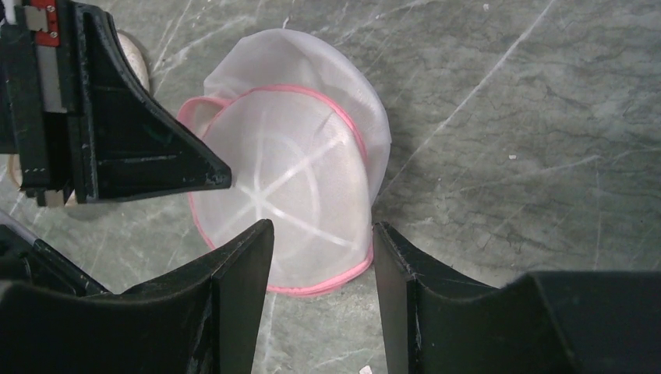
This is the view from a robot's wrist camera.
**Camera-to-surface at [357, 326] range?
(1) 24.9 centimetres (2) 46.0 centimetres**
(1)

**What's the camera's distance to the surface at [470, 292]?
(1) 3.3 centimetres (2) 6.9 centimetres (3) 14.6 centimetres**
(2)

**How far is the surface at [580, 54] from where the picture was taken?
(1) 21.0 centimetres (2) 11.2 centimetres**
(1)

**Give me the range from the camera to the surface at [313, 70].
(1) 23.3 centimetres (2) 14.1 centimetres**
(1)

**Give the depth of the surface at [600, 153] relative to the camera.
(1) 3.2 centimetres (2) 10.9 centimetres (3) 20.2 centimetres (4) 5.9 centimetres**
(3)

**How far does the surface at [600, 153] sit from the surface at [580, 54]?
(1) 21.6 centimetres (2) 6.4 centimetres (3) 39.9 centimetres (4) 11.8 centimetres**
(2)

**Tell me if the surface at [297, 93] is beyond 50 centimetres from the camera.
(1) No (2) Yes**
(1)

